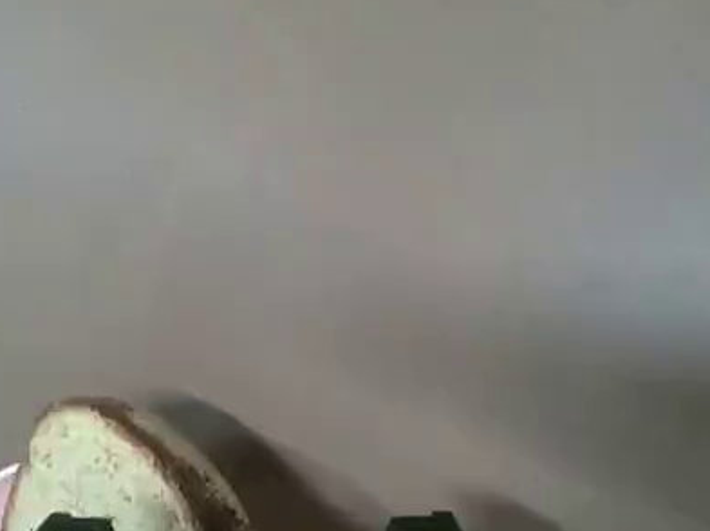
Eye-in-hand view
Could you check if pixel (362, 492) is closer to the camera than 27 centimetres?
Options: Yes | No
Yes

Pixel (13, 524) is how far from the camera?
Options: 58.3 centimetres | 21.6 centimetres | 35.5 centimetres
21.6 centimetres

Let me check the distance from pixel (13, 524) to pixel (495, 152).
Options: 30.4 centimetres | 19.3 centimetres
19.3 centimetres

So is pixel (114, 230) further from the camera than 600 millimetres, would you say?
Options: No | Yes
No

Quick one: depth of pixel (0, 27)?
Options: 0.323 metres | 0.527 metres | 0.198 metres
0.323 metres

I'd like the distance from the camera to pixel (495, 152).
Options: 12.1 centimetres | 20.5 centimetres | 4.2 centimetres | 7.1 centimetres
20.5 centimetres

